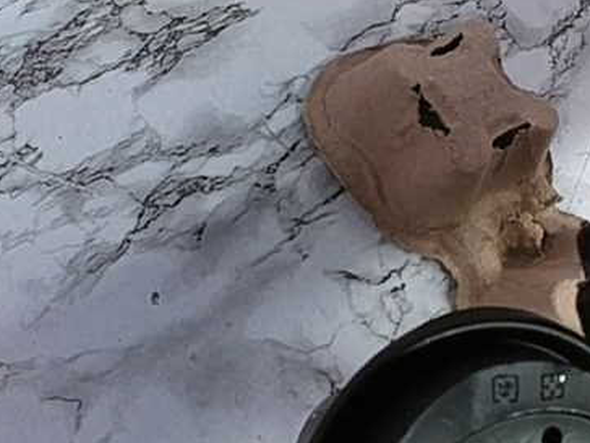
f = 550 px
Prompt: Judging from the image, how far is pixel (292, 265) from pixel (519, 424) in meters? Just the number.
Response: 0.140

Prompt: Distance of pixel (51, 331) from the lens in meters? Just the number.
Response: 0.202

Prompt: Range to pixel (540, 20) in meters? Just the number.
Response: 0.282

Prompt: Range to pixel (292, 265) in meters? Just the number.
Response: 0.222

Prompt: Say the depth of pixel (99, 216). Use meters. Just the number.
Response: 0.218

Prompt: What's the as-the-crow-flies distance from pixel (51, 331) to pixel (198, 164) in meters? Just the number.
Response: 0.092

Prompt: For pixel (198, 164) and pixel (519, 424), how much farther from the camera is the first in meters? Just the number.
Response: 0.139

Prompt: Range to pixel (229, 171) in meters? Just the number.
Response: 0.230

